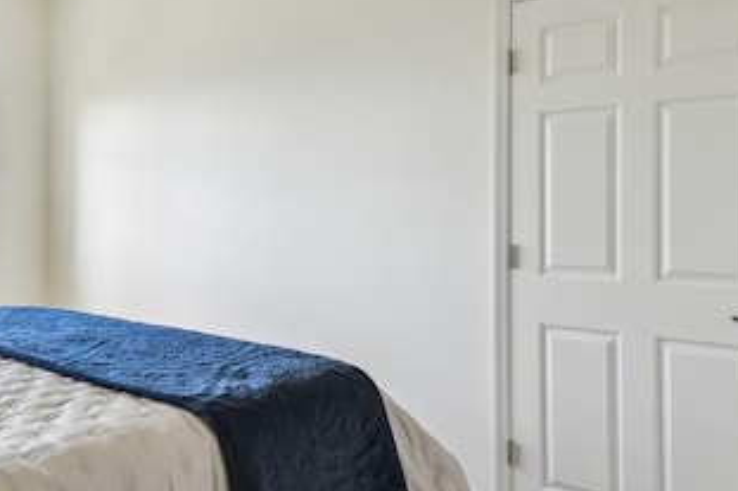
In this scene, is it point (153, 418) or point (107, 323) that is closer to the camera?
point (153, 418)

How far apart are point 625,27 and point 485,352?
50.3 inches

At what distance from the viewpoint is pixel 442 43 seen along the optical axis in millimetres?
2727

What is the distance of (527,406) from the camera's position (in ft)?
8.68

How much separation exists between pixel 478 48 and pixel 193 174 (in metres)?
1.67

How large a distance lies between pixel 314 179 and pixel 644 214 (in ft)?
4.53

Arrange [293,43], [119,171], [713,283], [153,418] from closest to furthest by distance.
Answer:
[153,418] → [713,283] → [293,43] → [119,171]

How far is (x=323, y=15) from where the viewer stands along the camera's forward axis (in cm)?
301

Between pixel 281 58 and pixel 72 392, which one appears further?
pixel 281 58

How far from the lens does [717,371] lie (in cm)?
232

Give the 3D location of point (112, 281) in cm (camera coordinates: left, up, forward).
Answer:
(156, -21, 387)

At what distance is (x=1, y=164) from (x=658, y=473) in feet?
12.5

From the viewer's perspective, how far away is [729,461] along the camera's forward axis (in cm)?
232

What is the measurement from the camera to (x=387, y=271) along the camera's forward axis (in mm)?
2901

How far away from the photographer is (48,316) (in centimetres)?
243

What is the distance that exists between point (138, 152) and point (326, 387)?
2.56 meters

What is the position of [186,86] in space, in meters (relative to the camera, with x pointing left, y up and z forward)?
(1.01, 0.88, 3.51)

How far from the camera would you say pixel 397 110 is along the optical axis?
284 cm

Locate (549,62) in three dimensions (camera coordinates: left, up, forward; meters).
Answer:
(-0.64, 0.68, 2.53)

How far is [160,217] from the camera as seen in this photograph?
12.0 feet

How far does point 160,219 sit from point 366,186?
4.51 feet

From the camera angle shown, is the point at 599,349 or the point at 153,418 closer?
the point at 153,418

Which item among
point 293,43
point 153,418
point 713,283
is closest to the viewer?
point 153,418
